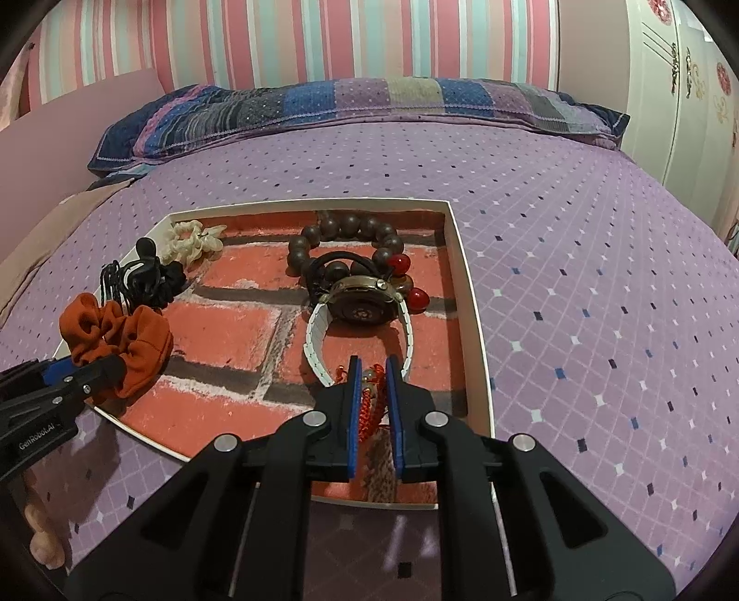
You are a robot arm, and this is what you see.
When pixel 259,221 and the cream scrunchie seen at 189,241 are compared by distance to the camera, the closer is the cream scrunchie seen at 189,241.
Between pixel 578,436 and the striped pillow seen at 360,107, the one that comes first in depth is pixel 578,436.
From the viewpoint of this photo, the purple diamond-patterned bedspread seen at 600,277 is 214 mm away.
Between the purple diamond-patterned bedspread seen at 600,277 and the striped pillow seen at 360,107, the distance is 778 mm.
Measured from the camera, the white-strapped watch seen at 364,304 is 168 mm away.
Relative to the camera, pixel 418,313 sits at a depth of 196 mm.
Taking depth into account, the white-strapped watch seen at 364,304 and the cream scrunchie seen at 189,241 are 200 mm apart.
The range from the camera to pixel 470,103 is 704 mm.
